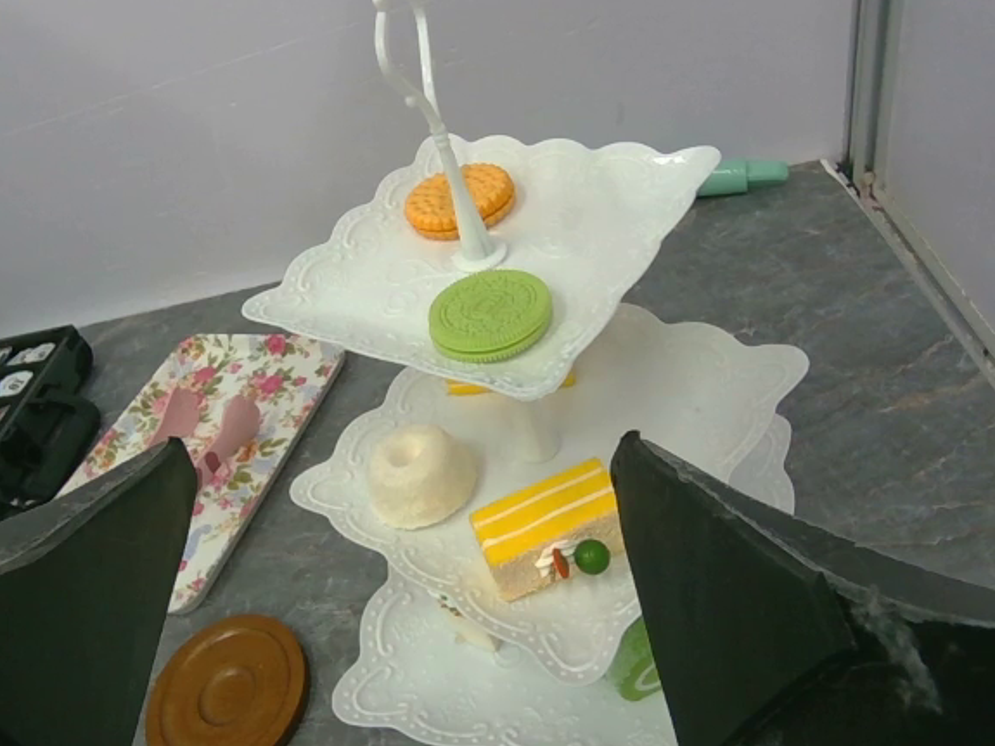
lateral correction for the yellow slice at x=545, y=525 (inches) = 2.3 right
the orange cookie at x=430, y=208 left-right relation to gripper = right
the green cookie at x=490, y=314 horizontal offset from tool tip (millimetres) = 30 right
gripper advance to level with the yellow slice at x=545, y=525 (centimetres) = 6.7
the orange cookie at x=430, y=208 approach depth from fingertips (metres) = 0.177
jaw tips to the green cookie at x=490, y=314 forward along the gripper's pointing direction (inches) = 4.0
